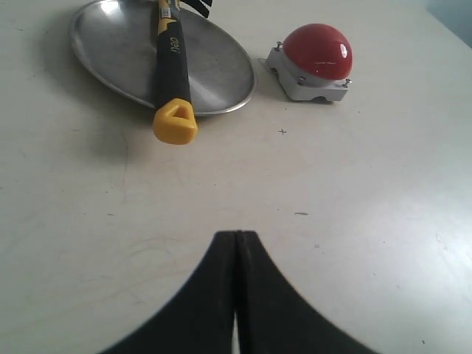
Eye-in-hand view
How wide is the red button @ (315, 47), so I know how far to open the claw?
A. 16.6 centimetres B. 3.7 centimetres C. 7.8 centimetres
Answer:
C. 7.8 centimetres
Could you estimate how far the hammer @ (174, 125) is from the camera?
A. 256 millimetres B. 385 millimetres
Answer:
A. 256 millimetres
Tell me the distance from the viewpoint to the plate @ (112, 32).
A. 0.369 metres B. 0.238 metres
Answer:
A. 0.369 metres
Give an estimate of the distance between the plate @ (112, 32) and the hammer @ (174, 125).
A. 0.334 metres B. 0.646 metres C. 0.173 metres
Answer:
C. 0.173 metres
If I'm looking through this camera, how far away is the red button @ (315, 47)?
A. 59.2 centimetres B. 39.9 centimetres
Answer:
B. 39.9 centimetres
